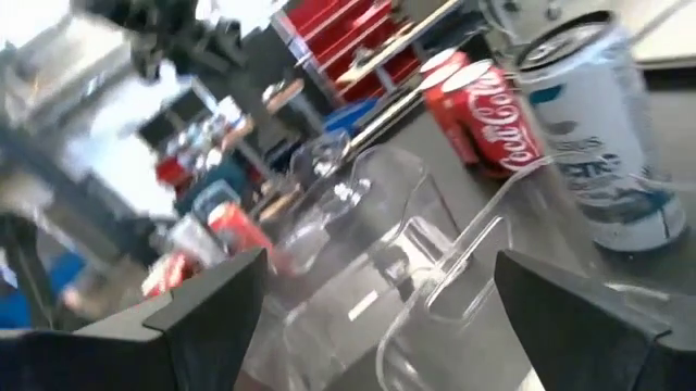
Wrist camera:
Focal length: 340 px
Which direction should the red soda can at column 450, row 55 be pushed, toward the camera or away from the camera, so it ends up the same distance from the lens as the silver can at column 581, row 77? Toward the camera
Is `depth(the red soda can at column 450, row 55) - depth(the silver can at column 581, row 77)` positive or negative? Positive
